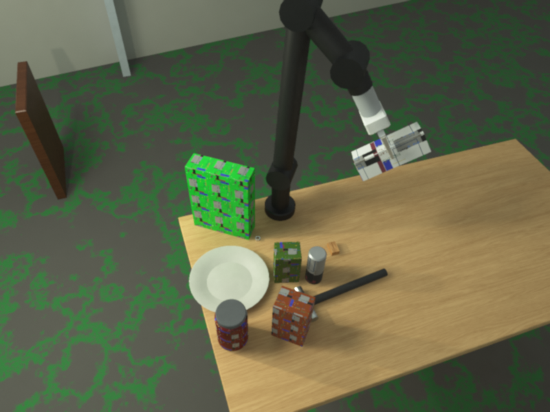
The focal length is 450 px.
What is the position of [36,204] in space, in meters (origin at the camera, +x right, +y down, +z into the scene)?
(-1.324, -0.006, 2.521)

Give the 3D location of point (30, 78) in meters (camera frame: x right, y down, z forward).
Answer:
(-1.273, -0.664, 2.363)

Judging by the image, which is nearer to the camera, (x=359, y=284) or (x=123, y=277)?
(x=359, y=284)

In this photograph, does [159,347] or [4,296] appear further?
[4,296]

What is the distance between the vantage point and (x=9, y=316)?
6.802 feet

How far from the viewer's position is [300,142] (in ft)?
9.64

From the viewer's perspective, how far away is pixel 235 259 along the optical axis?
4.706 feet

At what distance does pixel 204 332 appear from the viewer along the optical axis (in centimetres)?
205.1

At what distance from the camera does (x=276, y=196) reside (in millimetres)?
1496

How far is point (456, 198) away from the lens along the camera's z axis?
164.8cm

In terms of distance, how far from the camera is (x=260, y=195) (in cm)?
262.0

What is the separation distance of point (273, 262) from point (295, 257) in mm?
133

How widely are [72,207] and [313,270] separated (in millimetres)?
1721

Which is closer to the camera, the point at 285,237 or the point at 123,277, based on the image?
the point at 285,237

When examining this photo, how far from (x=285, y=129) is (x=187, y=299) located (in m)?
1.19

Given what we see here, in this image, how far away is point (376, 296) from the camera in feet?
4.49

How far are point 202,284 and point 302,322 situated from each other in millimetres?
363
